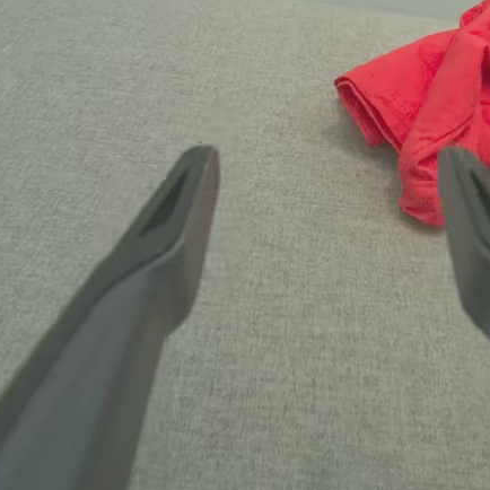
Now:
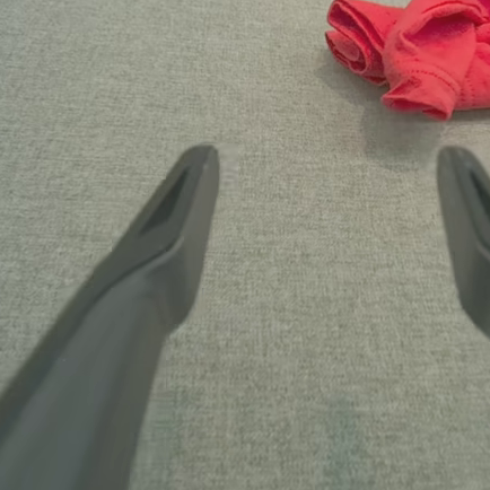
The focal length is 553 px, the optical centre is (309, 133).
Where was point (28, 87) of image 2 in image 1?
[209, 120]
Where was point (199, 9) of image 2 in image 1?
[336, 59]
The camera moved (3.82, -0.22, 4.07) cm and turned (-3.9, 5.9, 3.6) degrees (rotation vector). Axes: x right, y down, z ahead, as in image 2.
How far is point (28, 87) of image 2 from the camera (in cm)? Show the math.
Match in image 1: (209, 120)
Lens distortion: small
Without the rotation = (209, 120) rotated by (3.9, -5.9, -3.6) degrees = (147, 90)
Shift in x = 147 - 28 = 119 px
Pixels from centre = 147 - 309 = -162 px
Depth = (focal length * move right - pixels from centre * move ahead) / shift = (553 * 3.82 - (-162) * 4.07) / 119 = (2112.46 - (-659.34)) / 119 = 2771.8 / 119 = 23.3 cm
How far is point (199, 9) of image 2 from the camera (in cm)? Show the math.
Match in image 1: (336, 59)
Lens distortion: small
Without the rotation = (336, 59) rotated by (3.9, -5.9, -3.6) degrees = (273, 20)
Shift in x = 273 - 199 = 74 px
Pixels from centre = 273 - 309 = -36 px
Depth = (focal length * move right - pixels from centre * move ahead) / shift = (553 * 3.82 - (-36) * 4.07) / 74 = (2112.46 - (-146.52)) / 74 = 2258.98 / 74 = 30.5 cm
